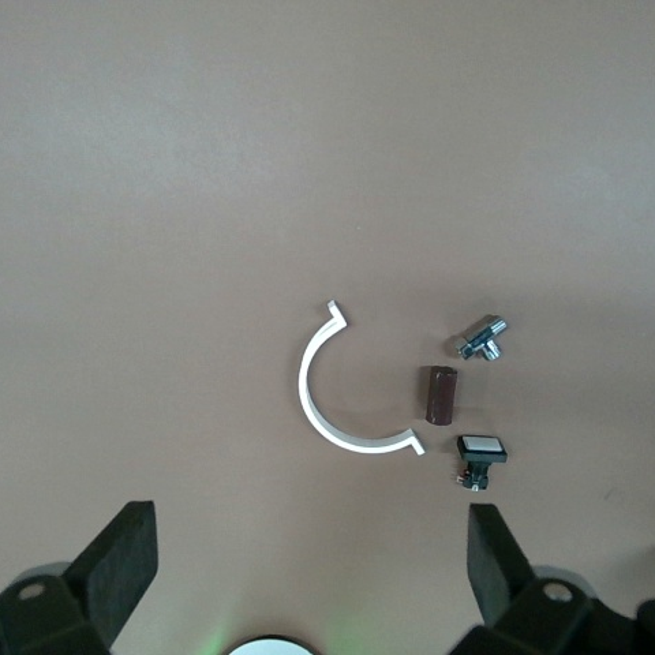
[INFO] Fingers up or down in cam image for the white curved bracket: up
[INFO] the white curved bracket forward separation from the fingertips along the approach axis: 40.6 centimetres
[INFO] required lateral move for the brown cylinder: right
